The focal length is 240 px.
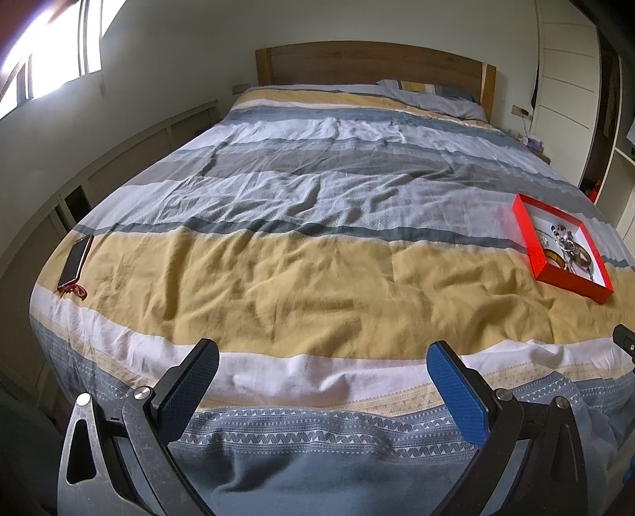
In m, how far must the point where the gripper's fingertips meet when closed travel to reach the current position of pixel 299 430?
0.079

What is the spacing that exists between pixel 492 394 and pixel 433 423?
11.1 cm

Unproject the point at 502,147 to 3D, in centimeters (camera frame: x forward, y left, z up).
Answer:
(74.5, -77.9, 53.2)

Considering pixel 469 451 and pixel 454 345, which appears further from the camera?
pixel 454 345

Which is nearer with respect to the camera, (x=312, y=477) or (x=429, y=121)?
(x=312, y=477)

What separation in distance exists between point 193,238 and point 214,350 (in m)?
0.281

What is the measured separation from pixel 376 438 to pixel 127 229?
20.19 inches

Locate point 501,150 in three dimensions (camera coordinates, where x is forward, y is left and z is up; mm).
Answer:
(706, -729, 488)

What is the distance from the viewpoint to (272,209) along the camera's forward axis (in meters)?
0.371

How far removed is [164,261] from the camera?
29.7 cm

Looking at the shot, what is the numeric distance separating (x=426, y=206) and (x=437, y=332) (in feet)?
0.801

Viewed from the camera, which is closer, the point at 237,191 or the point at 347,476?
the point at 347,476

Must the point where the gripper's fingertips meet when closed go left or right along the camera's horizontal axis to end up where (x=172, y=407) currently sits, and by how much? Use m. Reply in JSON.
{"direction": "left", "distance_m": 0.051}

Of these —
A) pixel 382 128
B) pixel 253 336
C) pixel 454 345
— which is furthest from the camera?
pixel 382 128

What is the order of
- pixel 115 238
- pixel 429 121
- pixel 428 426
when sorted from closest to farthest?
pixel 428 426
pixel 115 238
pixel 429 121

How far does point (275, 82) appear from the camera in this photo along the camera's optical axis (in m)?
1.446

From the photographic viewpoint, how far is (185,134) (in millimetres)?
1411

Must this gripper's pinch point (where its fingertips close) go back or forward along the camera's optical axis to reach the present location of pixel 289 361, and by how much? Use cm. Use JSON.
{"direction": "forward", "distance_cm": 7.1}

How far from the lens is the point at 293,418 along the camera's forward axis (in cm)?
15.4

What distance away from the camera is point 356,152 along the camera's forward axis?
550mm

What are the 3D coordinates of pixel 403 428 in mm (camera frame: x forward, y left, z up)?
(148, -60, -118)

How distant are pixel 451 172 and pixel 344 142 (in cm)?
29.7

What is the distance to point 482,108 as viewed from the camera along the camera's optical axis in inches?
45.50

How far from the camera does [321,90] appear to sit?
121.8 centimetres

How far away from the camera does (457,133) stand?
2.668ft

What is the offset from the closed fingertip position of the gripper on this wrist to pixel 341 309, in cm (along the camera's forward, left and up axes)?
(10.5, -1.8, -0.3)

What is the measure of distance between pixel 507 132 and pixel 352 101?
57.08 inches
